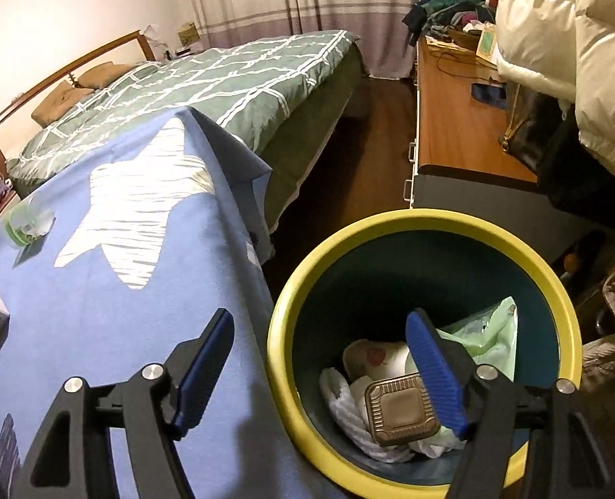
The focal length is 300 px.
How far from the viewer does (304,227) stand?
1.315 meters

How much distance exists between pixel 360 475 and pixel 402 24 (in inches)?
114.75

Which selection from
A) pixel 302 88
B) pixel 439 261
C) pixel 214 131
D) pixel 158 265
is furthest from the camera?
pixel 302 88

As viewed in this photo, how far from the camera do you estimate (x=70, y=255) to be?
8.48 inches

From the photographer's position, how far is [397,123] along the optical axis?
1.864 metres

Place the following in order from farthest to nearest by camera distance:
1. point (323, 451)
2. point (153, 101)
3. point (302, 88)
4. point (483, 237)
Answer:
point (153, 101)
point (302, 88)
point (483, 237)
point (323, 451)

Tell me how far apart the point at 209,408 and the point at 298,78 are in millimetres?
1129

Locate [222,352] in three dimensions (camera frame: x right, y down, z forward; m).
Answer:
(-0.032, 0.039, 0.103)

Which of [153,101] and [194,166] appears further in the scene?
[153,101]

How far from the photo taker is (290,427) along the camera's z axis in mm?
148

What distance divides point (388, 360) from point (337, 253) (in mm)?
144

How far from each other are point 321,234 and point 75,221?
1.079 meters

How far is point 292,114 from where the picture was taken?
980 millimetres

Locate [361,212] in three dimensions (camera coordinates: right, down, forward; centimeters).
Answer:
(24.8, -17.0, 133.8)

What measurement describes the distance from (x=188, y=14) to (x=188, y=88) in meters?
2.363

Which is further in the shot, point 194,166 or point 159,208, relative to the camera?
point 194,166

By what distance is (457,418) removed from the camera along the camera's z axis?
6.1 centimetres

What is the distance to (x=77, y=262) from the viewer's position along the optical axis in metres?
0.207

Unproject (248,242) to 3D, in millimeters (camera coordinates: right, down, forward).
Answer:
(-67, -7, 327)

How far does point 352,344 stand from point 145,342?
0.746ft

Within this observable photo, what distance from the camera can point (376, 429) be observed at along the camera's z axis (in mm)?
228

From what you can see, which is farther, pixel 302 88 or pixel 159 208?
pixel 302 88

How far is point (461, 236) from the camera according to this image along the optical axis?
0.792ft
